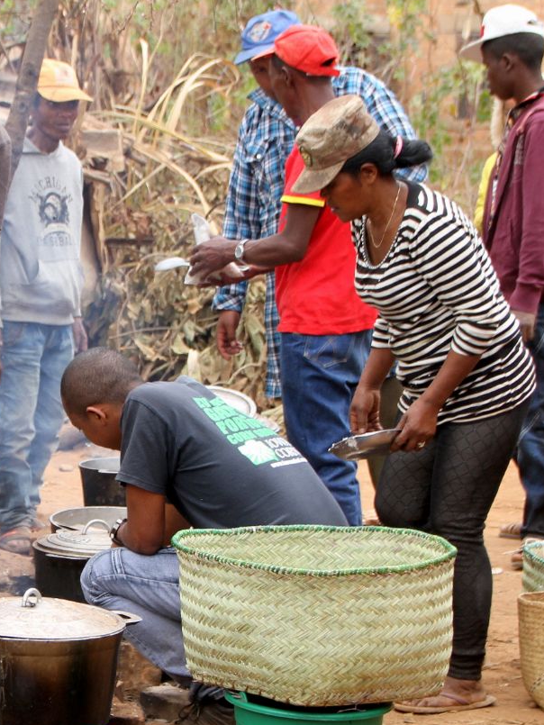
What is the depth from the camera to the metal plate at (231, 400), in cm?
462.1
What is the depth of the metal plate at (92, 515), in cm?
463.7
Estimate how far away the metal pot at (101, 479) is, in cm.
507.4
